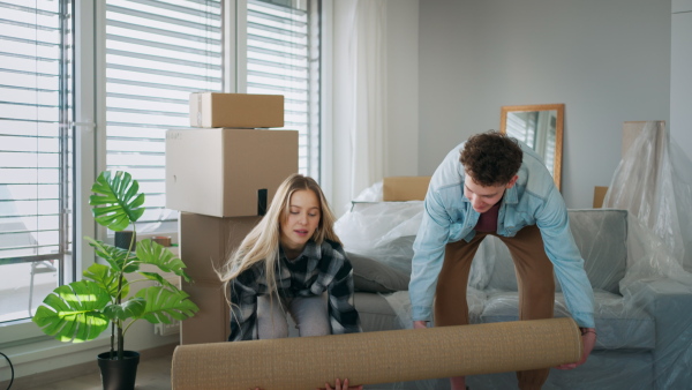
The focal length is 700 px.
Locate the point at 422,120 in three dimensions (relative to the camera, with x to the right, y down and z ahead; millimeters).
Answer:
(560, -544, 5117)

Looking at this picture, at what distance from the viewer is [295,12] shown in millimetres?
4453

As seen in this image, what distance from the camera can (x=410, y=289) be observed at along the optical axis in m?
2.22

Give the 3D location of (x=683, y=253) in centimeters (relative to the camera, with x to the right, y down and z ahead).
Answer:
(151, 26, 314)

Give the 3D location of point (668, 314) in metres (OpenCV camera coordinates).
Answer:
(1.19, 0.44, 2.59)

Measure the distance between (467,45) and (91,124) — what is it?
2.71 meters

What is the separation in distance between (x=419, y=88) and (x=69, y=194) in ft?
8.99

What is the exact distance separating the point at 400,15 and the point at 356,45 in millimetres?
640

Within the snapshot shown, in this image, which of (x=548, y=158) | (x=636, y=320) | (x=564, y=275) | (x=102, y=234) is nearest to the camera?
(x=564, y=275)

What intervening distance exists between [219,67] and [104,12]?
78 centimetres

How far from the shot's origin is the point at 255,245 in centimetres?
212

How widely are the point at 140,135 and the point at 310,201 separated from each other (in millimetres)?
1645

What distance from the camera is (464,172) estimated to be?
81.0 inches

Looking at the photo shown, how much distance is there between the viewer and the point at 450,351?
196 centimetres

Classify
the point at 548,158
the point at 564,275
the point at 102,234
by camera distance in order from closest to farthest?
the point at 564,275 → the point at 102,234 → the point at 548,158

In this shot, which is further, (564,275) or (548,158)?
(548,158)

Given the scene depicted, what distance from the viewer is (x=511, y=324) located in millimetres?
2043

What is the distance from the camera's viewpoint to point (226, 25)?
3896mm

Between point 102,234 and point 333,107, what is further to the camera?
point 333,107

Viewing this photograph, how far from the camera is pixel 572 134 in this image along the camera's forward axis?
4391 mm

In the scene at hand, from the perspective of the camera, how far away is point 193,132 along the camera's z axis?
2.97 meters

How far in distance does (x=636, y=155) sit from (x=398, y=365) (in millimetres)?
2214
